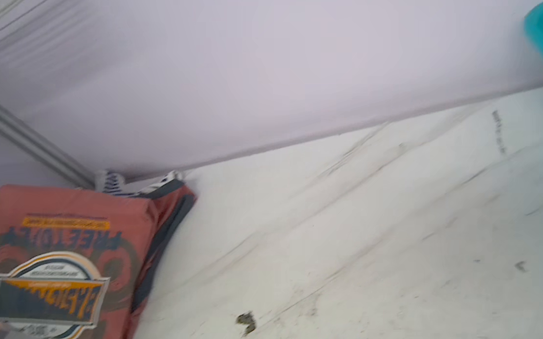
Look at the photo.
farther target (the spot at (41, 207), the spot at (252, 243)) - The spot at (41, 207)
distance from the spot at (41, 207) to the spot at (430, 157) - 586 millimeters
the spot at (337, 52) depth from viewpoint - 462 millimeters
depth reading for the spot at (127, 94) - 624 millimeters
